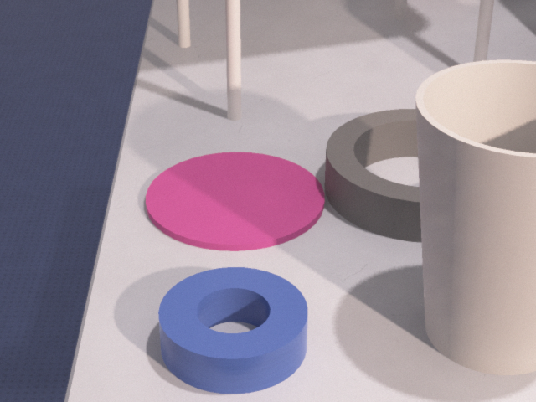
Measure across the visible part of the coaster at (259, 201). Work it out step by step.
Actual size: about 9.5 cm
Edge pixels: (146, 201), (323, 201)
Size in the image = 323 - 146 = 177 px
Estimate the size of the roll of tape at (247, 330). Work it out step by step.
Actual size: about 6.2 cm
Edge pixels: (160, 330), (306, 330)
Size in the image = 306 - 160 = 146 px
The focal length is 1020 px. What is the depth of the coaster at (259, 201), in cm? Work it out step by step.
Depth = focal length * actual size / size in the image = 1020 * 9.5 / 177 = 54.7 cm
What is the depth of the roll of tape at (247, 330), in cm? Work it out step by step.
Depth = focal length * actual size / size in the image = 1020 * 6.2 / 146 = 43.3 cm
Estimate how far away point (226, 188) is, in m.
0.557
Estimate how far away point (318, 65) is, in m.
0.708
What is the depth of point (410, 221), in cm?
51.4
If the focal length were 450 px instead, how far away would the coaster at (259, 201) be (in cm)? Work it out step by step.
Depth = focal length * actual size / size in the image = 450 * 9.5 / 177 = 24.2 cm
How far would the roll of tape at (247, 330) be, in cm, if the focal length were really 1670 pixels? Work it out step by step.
Depth = focal length * actual size / size in the image = 1670 * 6.2 / 146 = 70.9 cm
